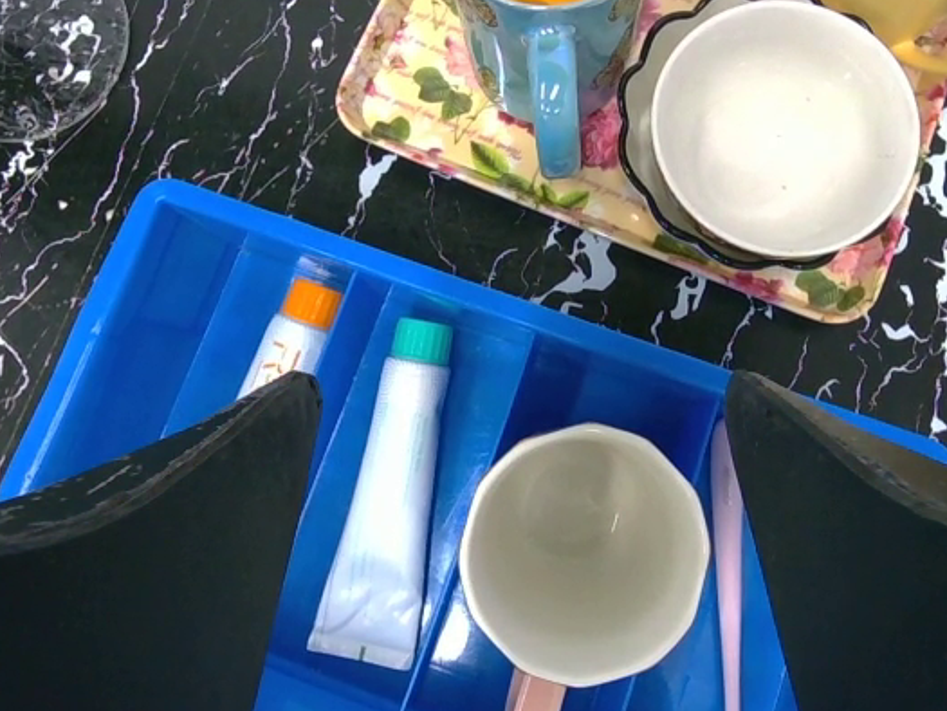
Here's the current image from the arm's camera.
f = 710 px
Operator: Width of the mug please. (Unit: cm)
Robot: 8.0 cm
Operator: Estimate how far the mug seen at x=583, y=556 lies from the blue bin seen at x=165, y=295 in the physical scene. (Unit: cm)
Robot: 22.3 cm
